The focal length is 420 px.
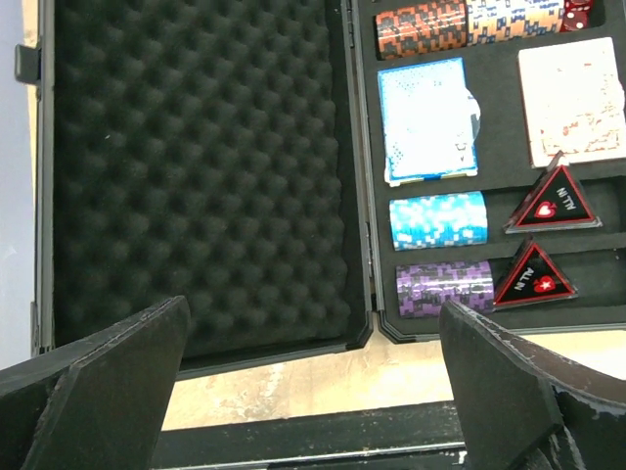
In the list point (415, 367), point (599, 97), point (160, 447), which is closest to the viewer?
point (599, 97)

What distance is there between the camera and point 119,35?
0.260 metres

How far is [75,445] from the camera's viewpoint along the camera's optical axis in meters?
0.085

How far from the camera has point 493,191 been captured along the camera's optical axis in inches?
12.31

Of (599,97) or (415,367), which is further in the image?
(415,367)

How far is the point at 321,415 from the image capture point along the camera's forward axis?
0.380m

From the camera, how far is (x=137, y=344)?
0.111 meters

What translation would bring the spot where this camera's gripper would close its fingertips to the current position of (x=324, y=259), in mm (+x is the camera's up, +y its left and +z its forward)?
(6, -9, 175)

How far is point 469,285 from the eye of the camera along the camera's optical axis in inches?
11.71

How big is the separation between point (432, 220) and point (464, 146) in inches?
2.37

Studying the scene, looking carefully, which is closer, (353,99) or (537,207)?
(537,207)

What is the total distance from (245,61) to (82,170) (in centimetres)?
13.2

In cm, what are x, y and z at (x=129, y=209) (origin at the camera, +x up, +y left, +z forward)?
(1.5, 10.8, 25.5)

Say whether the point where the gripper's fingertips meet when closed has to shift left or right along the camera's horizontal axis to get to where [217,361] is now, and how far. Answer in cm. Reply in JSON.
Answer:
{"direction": "left", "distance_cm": 5.6}

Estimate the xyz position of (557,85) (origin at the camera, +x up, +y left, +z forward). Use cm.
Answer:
(11.0, -18.0, 30.1)

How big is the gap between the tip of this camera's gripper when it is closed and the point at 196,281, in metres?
0.142

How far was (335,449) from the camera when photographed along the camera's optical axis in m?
0.374

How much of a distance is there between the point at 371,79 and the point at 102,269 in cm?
23.8

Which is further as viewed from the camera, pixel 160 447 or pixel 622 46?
pixel 160 447

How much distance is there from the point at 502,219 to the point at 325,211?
0.443 feet

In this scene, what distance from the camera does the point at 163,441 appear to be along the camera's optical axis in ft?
1.333

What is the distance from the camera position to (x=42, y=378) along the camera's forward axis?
79 mm

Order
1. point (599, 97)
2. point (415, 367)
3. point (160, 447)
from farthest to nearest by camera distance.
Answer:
point (160, 447)
point (415, 367)
point (599, 97)

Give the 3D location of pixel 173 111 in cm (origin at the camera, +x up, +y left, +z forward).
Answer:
(8.1, 9.1, 28.0)

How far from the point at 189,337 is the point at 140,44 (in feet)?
0.602

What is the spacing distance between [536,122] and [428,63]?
93 mm

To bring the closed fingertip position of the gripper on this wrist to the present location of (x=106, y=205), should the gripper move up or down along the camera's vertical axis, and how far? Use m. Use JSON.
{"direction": "up", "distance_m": 0.042}
